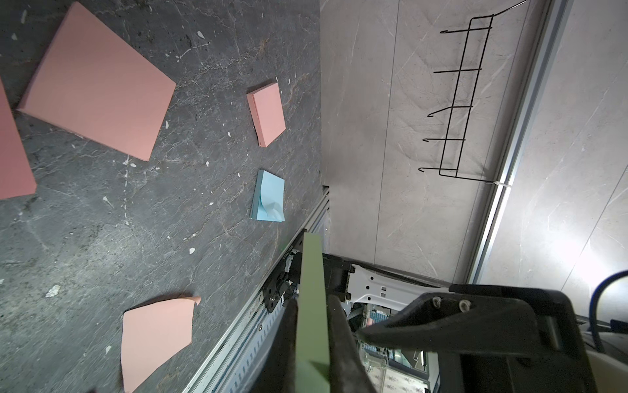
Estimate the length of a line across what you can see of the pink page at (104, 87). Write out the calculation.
Actual size ≈ 7.6 cm
Edges: (82, 136), (125, 43)
Size in pixels = √((125 - 82)² + (136 - 43)²) = 102 px
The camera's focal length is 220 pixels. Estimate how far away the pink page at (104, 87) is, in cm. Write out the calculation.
Depth = focal length · actual size / size in pixels = 220 · 7.6 / 102 = 16.4 cm
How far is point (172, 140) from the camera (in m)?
0.219
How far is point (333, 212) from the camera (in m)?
0.801
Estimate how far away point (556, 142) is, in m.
0.500
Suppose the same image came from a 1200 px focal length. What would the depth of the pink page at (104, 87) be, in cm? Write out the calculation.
Depth = focal length · actual size / size in pixels = 1200 · 7.6 / 102 = 89.4 cm
